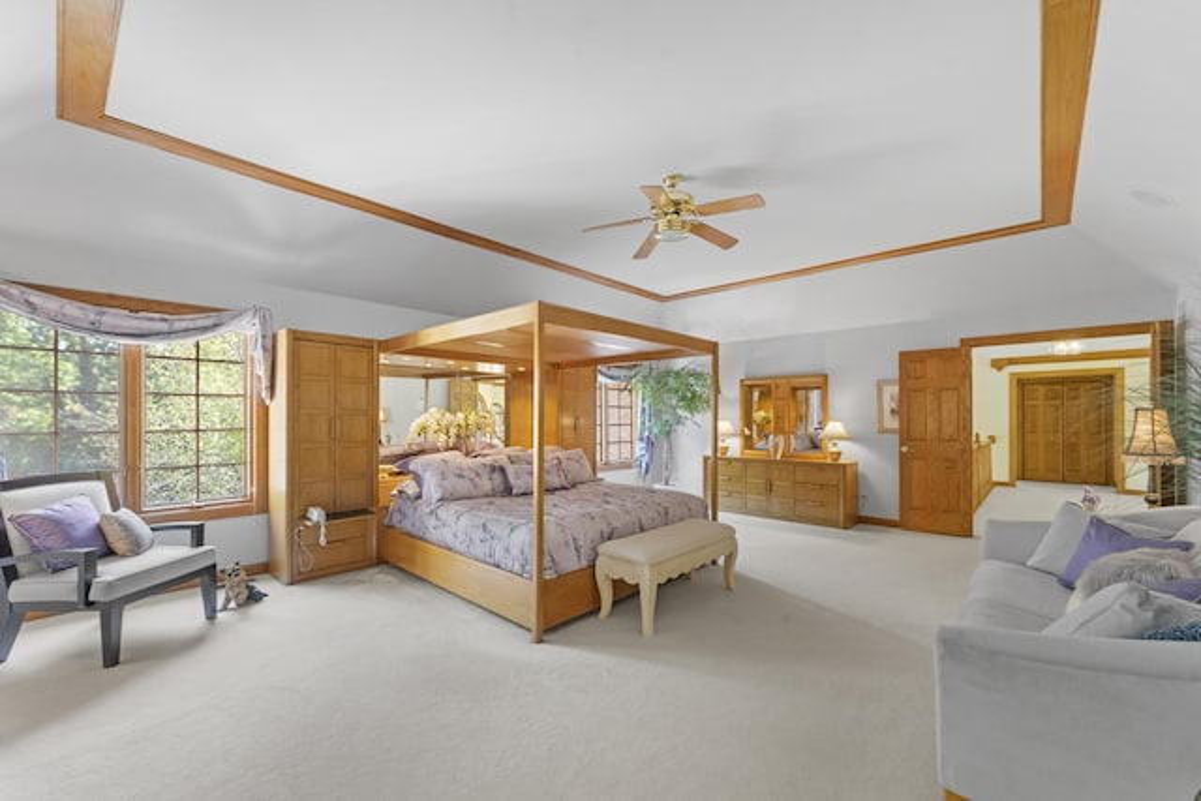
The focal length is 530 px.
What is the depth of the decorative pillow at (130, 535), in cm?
320.9
